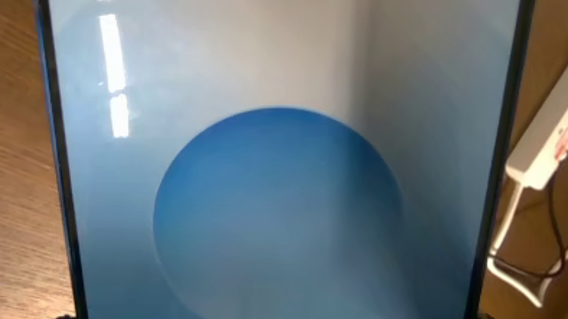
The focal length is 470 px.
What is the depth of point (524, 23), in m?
0.07
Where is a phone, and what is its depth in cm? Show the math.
Position in the image: (284, 54)
Endpoints: (59, 176), (500, 176)
Apparent size = 500 - 59 = 441 px
True size ≈ 7.5 cm
Depth = focal length · true size / apparent size = 470 · 7.5 / 441 = 8.0 cm
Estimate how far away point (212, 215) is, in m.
0.08
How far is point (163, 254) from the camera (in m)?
0.08
